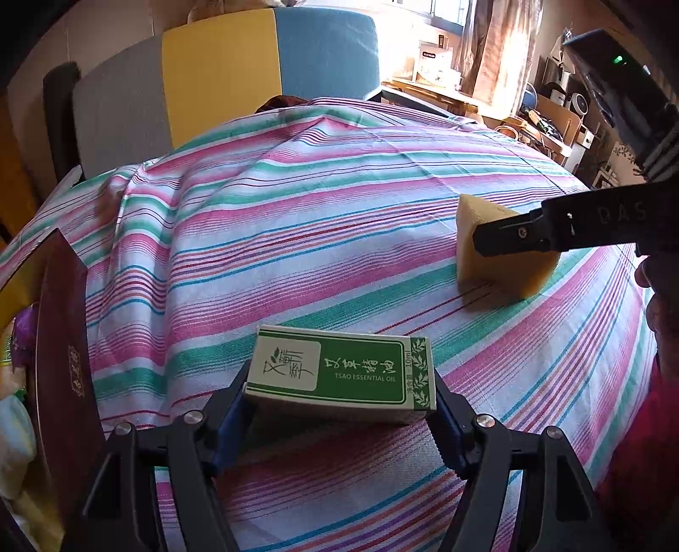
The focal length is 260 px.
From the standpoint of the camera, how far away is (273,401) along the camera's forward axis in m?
0.085

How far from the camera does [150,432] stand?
6.4cm

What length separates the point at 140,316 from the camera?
128 mm

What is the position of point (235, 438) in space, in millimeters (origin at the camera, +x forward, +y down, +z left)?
(77, 49, 36)

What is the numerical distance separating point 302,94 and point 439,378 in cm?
91.2

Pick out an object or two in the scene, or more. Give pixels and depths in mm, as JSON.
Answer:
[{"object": "green box", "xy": [340, 374], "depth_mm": 90}]

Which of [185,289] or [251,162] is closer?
[185,289]

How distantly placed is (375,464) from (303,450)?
0.031 meters

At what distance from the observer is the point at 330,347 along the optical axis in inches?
3.78

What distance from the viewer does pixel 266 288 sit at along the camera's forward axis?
149 mm

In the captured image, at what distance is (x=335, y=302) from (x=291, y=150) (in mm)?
209

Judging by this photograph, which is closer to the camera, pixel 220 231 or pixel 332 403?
pixel 332 403

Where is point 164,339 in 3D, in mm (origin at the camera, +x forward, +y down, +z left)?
(127, 25, 101)

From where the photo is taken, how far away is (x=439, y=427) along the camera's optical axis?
81 millimetres

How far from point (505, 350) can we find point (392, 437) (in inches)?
3.47

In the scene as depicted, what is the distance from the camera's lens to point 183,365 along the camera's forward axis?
113mm

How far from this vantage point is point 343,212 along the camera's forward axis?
0.203 metres

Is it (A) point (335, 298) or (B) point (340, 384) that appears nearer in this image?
(B) point (340, 384)
